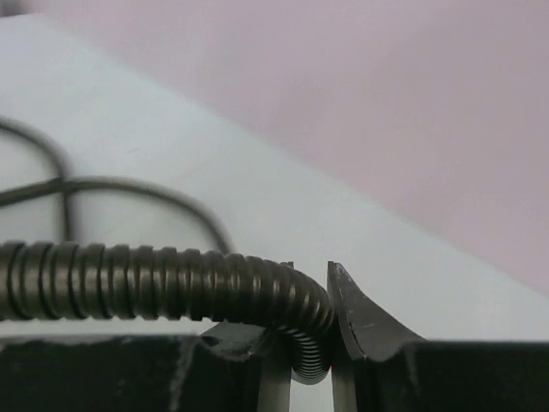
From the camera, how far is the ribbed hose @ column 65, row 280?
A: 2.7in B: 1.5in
A: 2.7in

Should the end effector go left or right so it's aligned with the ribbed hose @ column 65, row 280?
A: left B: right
A: left

